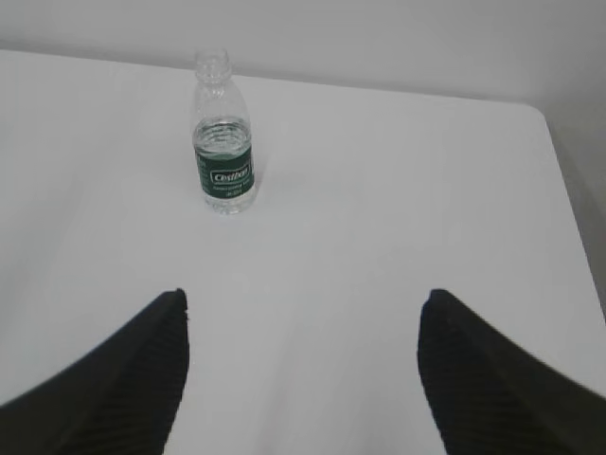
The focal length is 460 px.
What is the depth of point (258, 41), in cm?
69.1
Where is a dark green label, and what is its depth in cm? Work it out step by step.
Pixel: (225, 179)
Edges: (200, 174), (253, 171)
Apparent size = sqrt((253 - 200)^2 + (174 - 171)^2) = 53 px
Real size ≈ 5.5 cm
Distance = focal length * real size / apparent size = 460 * 5.5 / 53 = 47.7 cm
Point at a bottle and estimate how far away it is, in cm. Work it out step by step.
Pixel: (220, 113)
Edges: (192, 133), (250, 129)
Apparent size = sqrt((250 - 192)^2 + (133 - 129)^2) = 58 px
Real size ≈ 5.6 cm
Distance = focal length * real size / apparent size = 460 * 5.6 / 58 = 44.4 cm
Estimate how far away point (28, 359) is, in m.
0.399
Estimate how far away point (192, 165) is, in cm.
57.3
